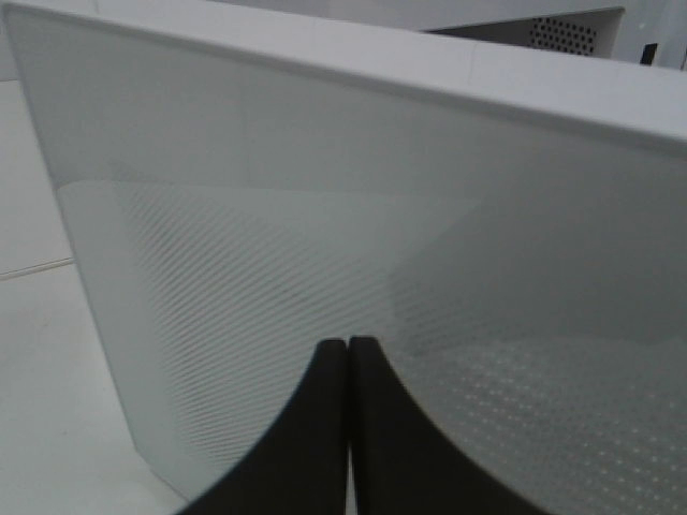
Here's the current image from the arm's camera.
* **the spot at pixel <476, 498> distance to camera:** 63 millimeters.
* **the spot at pixel <360, 348> z distance from camera:** 110 millimeters.
* **depth to the spot at pixel <330, 425>:** 83 millimeters.
* **camera range to the spot at pixel <400, 312>:** 127 millimeters.
* **the spot at pixel <151, 489> distance to camera:** 302 millimeters.
* **range to the spot at pixel <447, 199>:** 106 millimeters.
